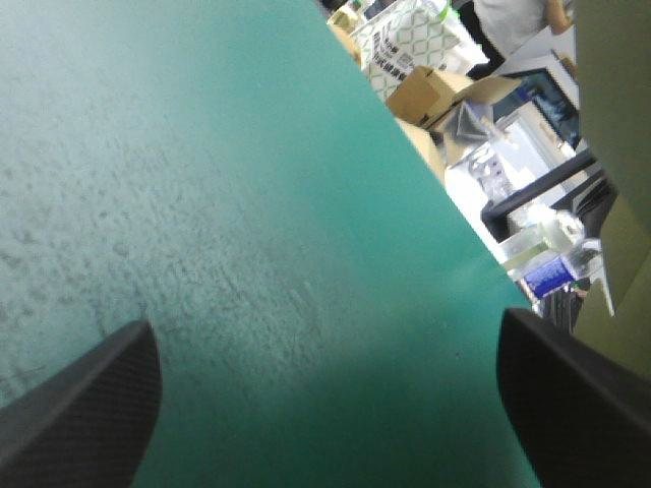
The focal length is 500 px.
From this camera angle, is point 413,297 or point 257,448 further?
point 413,297

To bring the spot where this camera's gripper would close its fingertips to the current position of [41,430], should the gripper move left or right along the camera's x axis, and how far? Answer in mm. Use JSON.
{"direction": "left", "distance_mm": 42}

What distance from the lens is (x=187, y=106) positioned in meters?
0.42

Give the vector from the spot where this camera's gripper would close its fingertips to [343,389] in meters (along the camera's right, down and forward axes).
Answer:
(0.014, 0.090, 0.239)

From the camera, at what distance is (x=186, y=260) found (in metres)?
0.32

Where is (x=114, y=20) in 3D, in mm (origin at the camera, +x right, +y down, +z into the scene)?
(-168, -161, 413)

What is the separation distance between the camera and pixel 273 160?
465mm

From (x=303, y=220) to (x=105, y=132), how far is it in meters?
0.18

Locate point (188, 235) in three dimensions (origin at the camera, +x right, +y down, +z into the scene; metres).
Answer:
(-0.088, 0.011, 0.335)

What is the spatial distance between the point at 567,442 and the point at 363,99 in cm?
70.1

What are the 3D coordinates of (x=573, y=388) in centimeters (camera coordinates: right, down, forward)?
(4.3, 2.9, 8.8)

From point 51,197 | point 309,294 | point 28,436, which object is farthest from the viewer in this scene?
point 309,294

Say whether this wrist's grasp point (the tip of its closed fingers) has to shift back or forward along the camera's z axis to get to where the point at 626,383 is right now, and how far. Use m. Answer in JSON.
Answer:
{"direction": "back", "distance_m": 0.037}

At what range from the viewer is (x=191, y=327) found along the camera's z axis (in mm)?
296

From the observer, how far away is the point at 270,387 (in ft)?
1.02

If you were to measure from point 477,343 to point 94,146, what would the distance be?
1.427ft

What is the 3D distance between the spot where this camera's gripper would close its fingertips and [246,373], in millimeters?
201

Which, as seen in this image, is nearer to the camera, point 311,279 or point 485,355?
point 311,279

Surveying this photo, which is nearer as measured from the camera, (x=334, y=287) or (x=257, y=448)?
(x=257, y=448)

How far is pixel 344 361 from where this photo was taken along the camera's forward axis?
0.38 meters

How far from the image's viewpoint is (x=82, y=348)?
0.801 feet

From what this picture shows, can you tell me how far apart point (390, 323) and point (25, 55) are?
13.48 inches

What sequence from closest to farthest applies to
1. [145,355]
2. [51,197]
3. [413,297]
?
[145,355] → [51,197] → [413,297]

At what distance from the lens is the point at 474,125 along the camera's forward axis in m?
1.51

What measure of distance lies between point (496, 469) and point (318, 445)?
214 mm

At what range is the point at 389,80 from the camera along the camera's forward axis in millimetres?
1604

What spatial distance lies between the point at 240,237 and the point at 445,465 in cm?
23.7
